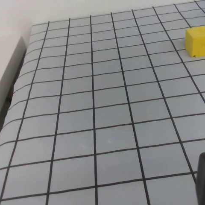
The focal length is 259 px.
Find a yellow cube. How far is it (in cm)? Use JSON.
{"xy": [200, 40], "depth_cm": 43.4}
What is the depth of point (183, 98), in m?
0.365
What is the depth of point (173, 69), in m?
0.427
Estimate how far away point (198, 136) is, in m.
0.308
